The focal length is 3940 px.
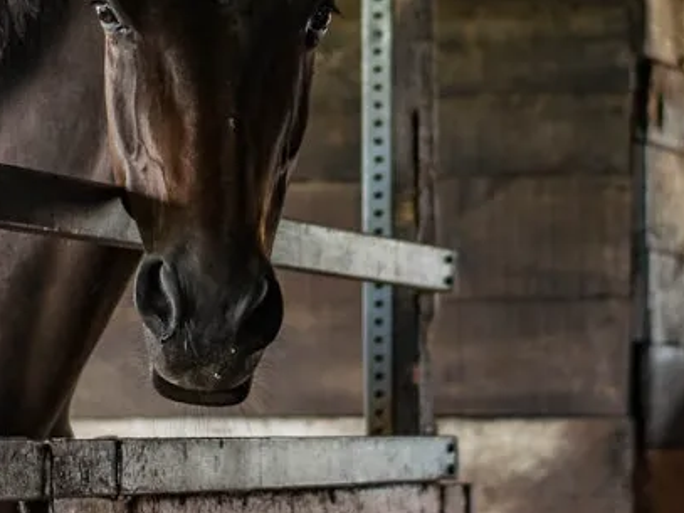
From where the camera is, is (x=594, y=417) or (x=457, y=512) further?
(x=594, y=417)

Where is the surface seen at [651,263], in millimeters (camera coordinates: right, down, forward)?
(774, 17, 9874)

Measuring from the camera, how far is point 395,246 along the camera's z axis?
6.26 m

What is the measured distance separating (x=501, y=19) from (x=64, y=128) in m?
4.27

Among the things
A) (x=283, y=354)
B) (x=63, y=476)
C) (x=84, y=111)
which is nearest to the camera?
(x=63, y=476)

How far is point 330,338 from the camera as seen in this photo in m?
9.72

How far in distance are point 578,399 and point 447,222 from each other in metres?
0.54

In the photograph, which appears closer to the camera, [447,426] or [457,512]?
[457,512]

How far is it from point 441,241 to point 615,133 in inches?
20.8

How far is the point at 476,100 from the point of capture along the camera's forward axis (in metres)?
9.76

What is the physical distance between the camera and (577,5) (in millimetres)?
9794

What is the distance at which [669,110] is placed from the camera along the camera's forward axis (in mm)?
10189

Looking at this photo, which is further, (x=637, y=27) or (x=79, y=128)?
(x=637, y=27)

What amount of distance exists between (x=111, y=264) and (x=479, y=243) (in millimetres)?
4248

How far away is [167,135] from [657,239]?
5449 millimetres

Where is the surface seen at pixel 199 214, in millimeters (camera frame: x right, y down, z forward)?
(-163, -48, 4486)

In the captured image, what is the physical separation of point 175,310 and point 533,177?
541cm

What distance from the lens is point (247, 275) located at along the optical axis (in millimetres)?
4428

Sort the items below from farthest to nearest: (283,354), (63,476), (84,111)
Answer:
(283,354) → (84,111) → (63,476)

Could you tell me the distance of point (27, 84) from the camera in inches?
224

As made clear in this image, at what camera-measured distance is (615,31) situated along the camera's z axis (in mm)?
9780

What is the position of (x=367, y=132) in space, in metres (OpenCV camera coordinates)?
(0.04, -0.21, 6.61)

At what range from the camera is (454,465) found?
6.52m
